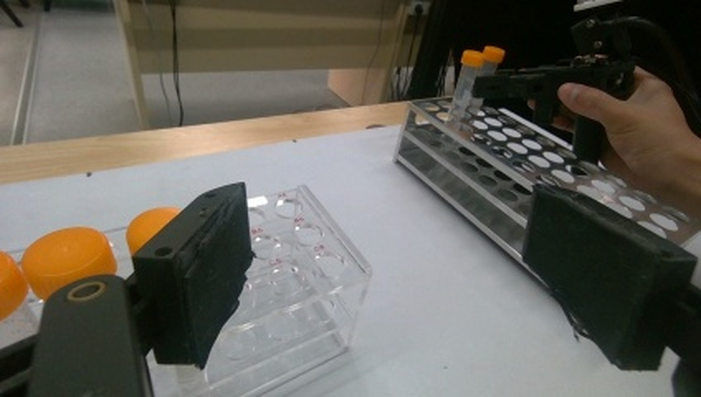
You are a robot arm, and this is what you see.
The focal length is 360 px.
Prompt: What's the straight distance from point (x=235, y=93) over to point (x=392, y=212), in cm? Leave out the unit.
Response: 204.2

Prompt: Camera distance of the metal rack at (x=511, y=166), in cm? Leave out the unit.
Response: 29.2

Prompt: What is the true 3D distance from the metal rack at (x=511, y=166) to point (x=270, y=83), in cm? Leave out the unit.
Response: 227.5

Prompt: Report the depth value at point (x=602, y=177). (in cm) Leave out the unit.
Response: 30.2

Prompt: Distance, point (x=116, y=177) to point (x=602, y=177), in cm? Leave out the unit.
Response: 42.0

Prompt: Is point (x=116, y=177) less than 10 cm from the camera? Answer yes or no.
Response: No

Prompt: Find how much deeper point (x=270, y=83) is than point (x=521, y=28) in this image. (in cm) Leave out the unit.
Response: 115.1

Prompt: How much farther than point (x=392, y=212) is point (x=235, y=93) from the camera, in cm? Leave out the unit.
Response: 180.0

